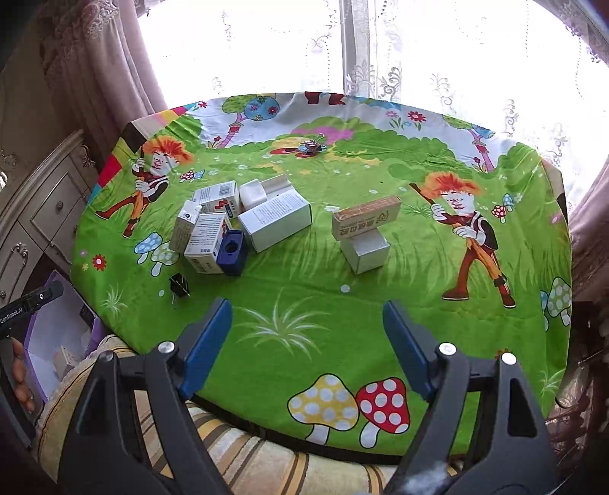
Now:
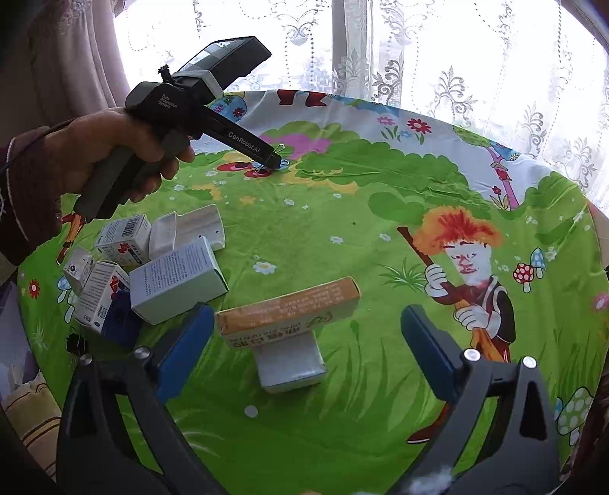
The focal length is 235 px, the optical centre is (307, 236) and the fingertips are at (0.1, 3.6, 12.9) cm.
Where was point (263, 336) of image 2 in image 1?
[357, 225]
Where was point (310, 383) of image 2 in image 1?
[378, 264]
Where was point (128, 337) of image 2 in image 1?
[240, 261]
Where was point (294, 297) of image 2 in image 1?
[370, 203]
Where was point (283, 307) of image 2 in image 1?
[367, 207]
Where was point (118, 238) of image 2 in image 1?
[216, 197]
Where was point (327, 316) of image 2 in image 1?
[386, 215]
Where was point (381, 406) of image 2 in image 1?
[421, 278]
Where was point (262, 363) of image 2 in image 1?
[355, 244]
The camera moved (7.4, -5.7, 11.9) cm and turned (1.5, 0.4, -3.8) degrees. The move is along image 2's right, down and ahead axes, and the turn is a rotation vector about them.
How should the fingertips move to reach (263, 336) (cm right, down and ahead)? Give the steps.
Same point in image 1: (357, 225)
Lens distortion: too large to triangulate
Depth: about 11.9 cm
Right of the camera: about -2.5 cm
Down from the camera: about 5.5 cm
From the fingertips = (right, down, depth) - fingertips = (-2.5, 5.5, 11.9) - (0.1, 3.6, 12.9) = (-2.6, 1.9, -1.0) cm
Would closing now pinch that exact spot? maybe
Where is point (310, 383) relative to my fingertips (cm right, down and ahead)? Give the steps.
Same point in image 1: (378, 264)
Lens distortion: too large to triangulate
Depth: about 13.6 cm
Right of the camera: about 0.2 cm
Down from the camera: about 9.9 cm
From the fingertips = (right, down, depth) - fingertips = (0.2, 9.9, 13.6) - (0.1, 3.6, 12.9) = (0.1, 6.3, 0.7) cm
Would closing now pinch that exact spot? no
